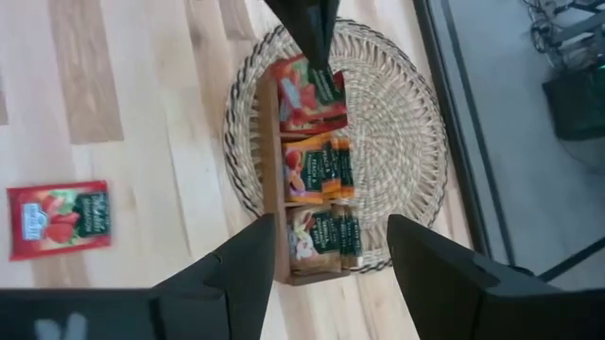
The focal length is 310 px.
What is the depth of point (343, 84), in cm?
34.5
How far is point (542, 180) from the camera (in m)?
2.105
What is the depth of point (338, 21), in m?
0.461
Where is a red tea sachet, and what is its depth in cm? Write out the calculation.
Location: (60, 212)
Edges: (55, 185), (61, 252)
Size in pixels = √((61 − 55)² + (252 − 185)²) = 67 px
Physical size ≈ 6.3 cm
Depth = focal length × physical size ÷ size in pixels = 310 × 6.3 ÷ 67 = 29.1 cm
